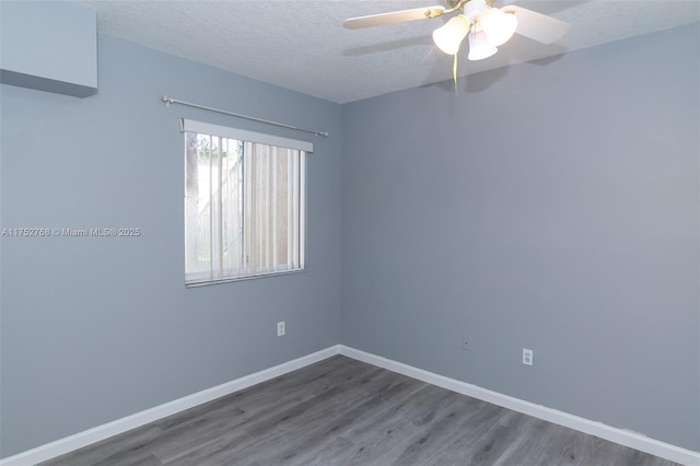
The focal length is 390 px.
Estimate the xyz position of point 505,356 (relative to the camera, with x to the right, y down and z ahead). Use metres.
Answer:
(1.15, 0.91, 2.90)

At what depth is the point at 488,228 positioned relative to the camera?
297cm

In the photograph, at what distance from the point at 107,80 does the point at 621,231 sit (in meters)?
3.26

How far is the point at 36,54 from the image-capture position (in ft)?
6.27

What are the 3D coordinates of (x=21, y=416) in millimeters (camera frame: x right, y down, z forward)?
(-1772, 988, 2123)

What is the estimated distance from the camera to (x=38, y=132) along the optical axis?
2.14 metres

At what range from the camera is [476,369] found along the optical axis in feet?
10.00

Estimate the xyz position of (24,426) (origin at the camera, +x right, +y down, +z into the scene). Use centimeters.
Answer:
(-176, 105, 213)

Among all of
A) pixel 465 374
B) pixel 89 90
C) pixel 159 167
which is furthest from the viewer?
pixel 465 374

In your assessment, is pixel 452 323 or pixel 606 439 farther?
pixel 452 323

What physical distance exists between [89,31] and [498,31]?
2.04 m

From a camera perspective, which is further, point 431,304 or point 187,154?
point 431,304

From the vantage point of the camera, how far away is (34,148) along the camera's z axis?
2.13m

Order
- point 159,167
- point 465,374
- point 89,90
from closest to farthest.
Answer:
point 89,90 → point 159,167 → point 465,374

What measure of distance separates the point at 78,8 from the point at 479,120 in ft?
8.49

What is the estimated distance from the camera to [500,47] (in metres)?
2.50

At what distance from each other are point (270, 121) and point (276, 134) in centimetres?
11

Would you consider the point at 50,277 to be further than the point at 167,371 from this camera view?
No

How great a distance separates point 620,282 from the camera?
243cm

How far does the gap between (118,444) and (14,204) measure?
4.91 ft

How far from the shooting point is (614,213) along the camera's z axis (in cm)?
244

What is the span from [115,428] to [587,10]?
360cm

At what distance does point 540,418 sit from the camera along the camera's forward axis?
2719 mm
